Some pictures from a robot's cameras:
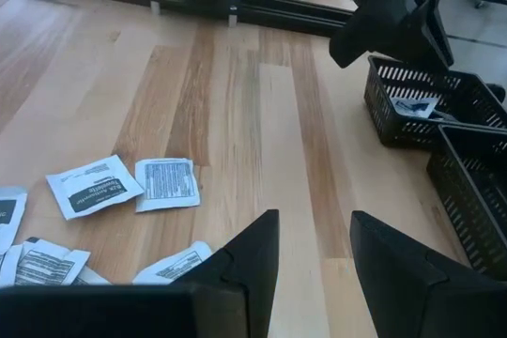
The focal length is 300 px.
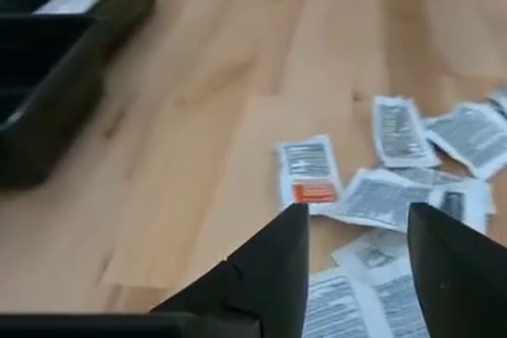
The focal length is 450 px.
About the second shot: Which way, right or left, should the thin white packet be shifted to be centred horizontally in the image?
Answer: left
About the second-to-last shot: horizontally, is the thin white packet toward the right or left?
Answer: left
